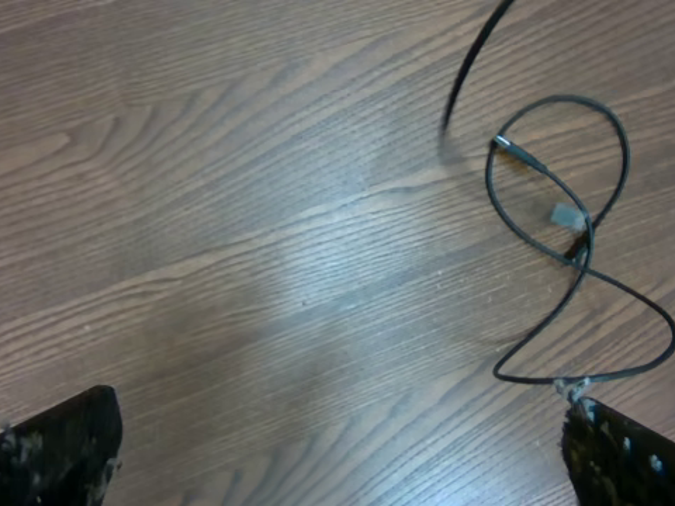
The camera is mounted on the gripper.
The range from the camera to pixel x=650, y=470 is 0.068 metres.
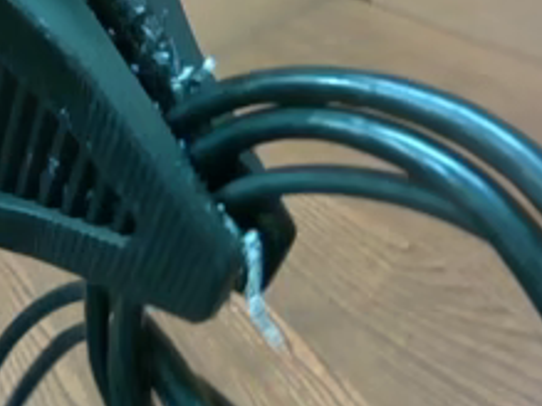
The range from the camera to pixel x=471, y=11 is 0.914 metres.
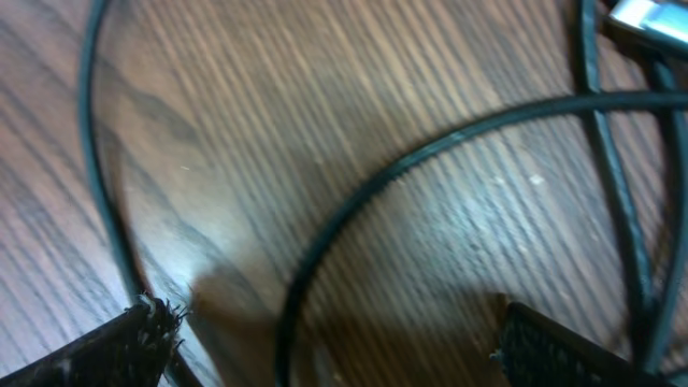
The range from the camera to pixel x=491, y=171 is 0.098 metres.
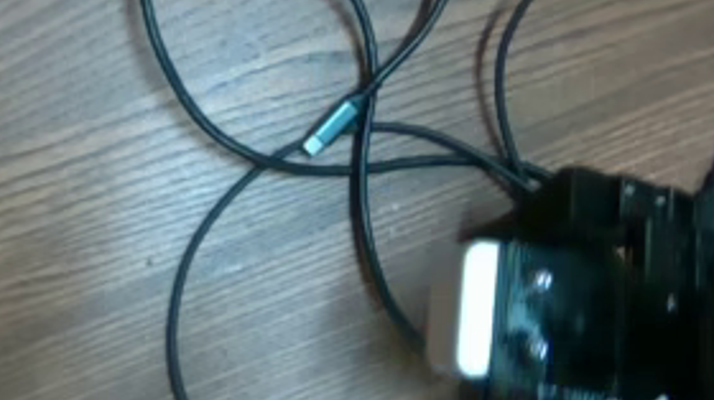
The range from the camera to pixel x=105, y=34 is 0.346 metres.
